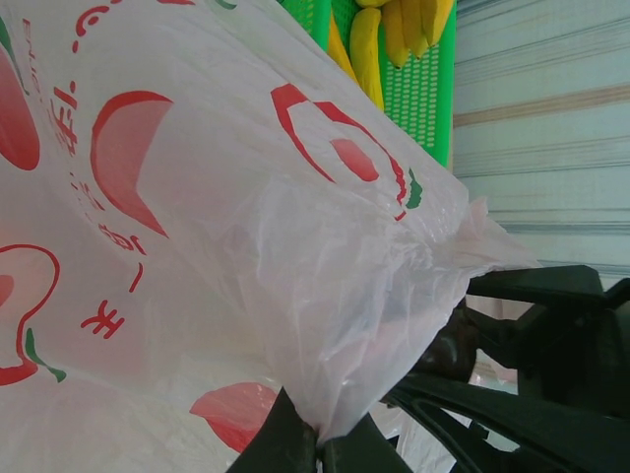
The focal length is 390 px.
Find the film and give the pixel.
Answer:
[247,247]

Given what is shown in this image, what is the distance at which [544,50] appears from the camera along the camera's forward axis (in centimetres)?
70.1

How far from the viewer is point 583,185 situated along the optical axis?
2.219ft

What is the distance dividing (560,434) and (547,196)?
2.350 feet

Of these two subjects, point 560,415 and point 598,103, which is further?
point 598,103

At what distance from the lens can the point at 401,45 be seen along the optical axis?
0.49 m

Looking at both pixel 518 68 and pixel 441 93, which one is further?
pixel 518 68

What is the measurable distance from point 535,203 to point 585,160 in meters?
0.11

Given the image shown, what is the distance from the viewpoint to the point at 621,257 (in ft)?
2.13

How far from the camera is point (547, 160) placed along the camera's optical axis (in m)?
0.71

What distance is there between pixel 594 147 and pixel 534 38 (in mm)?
232

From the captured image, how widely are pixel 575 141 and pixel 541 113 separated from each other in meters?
0.08

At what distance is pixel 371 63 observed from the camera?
463 mm

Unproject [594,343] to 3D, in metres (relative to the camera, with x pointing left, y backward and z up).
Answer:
(-0.118, -0.158, -0.045)

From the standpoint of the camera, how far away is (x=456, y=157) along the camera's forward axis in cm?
81.8

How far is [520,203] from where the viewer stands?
2.439 ft

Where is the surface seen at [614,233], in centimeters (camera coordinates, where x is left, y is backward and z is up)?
(-52.3, -65.3, 0.2)

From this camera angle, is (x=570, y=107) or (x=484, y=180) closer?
(x=570, y=107)
